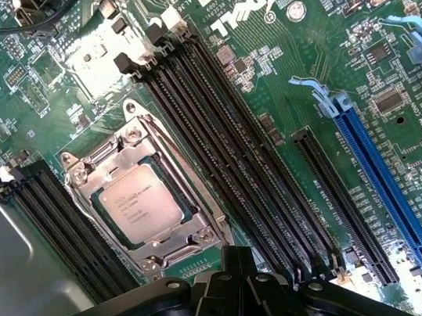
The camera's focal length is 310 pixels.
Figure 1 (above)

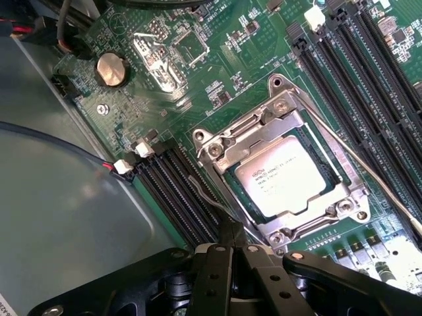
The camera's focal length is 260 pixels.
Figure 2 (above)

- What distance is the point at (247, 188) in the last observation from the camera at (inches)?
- Its depth is about 6.3 in.
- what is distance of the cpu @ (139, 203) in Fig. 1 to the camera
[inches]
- I'd say 6.9 in.
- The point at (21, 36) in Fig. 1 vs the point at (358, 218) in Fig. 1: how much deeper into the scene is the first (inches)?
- The gap is 1.1 in.
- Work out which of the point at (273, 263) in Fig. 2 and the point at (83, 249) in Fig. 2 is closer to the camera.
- Should be the point at (273, 263) in Fig. 2.
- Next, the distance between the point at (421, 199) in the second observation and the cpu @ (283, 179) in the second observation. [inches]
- Best guess: 3.0 in.
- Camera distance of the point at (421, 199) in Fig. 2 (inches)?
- Roughly 5.6 in.
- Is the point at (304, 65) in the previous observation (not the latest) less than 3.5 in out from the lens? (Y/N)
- N
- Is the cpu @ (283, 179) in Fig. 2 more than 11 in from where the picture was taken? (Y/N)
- N
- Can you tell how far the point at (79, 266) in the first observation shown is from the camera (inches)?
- The depth is 8.2 in.
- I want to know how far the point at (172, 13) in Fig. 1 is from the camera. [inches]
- It's 5.2 in away.
